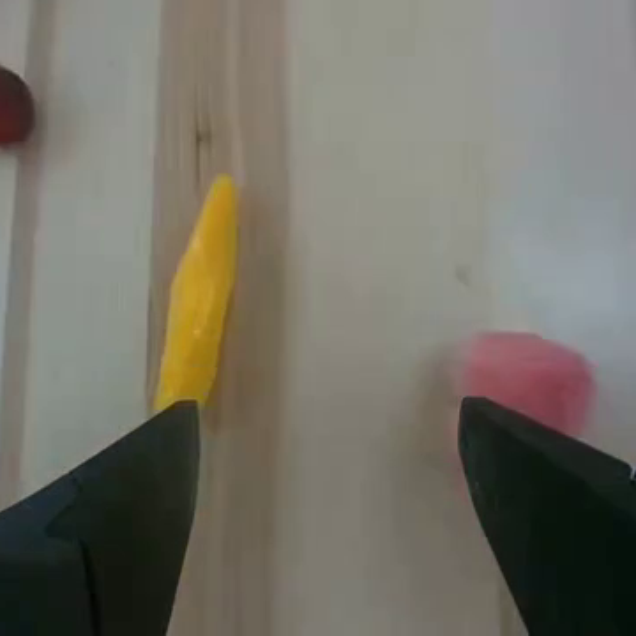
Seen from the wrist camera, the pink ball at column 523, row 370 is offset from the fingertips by 4.6 cm to the right.
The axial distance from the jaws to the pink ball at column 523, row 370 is 2.2 cm.
